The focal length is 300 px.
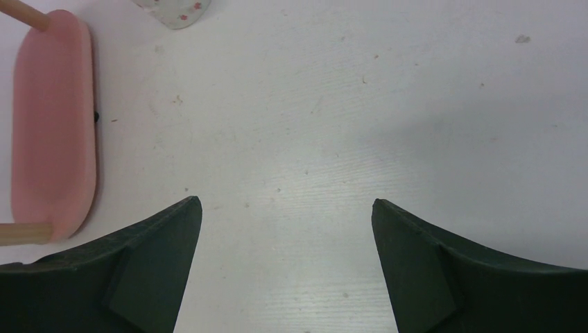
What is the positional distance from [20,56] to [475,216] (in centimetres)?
74.4

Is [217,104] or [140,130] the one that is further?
[140,130]

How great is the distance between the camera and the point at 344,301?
0.979 feet

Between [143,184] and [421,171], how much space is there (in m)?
0.359

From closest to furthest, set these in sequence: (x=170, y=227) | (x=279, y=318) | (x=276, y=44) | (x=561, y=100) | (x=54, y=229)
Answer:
(x=170, y=227) → (x=561, y=100) → (x=279, y=318) → (x=276, y=44) → (x=54, y=229)

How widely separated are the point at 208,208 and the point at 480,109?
31.4 cm

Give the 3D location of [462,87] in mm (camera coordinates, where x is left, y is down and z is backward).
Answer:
(-164, -76, -287)

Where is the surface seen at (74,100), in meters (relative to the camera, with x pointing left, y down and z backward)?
(0.335, -0.101, -0.459)

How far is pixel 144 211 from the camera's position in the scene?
413 mm

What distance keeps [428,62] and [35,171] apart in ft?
1.905

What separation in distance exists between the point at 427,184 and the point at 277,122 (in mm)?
176

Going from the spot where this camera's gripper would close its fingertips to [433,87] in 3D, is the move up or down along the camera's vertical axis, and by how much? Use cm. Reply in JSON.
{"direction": "up", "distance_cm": 9.7}

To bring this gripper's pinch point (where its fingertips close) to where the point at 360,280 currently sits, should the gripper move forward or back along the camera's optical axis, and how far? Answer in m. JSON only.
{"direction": "forward", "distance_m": 0.147}

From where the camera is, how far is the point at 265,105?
366mm

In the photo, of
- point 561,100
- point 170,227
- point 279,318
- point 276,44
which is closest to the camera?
point 170,227

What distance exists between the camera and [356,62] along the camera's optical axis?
331mm

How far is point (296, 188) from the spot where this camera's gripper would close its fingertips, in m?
0.186

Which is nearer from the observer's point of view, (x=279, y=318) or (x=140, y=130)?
(x=279, y=318)

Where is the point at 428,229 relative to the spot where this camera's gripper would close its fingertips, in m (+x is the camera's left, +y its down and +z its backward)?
(-0.049, 0.003, 0.048)

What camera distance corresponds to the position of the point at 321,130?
0.334 meters

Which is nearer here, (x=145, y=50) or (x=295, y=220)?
(x=295, y=220)

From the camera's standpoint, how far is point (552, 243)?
244 millimetres

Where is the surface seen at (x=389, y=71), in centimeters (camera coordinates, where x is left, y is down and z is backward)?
(-10.3, -10.0, -31.6)

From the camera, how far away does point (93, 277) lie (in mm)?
67

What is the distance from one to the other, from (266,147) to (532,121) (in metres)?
0.261

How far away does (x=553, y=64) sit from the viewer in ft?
0.860

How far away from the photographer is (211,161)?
0.383 m
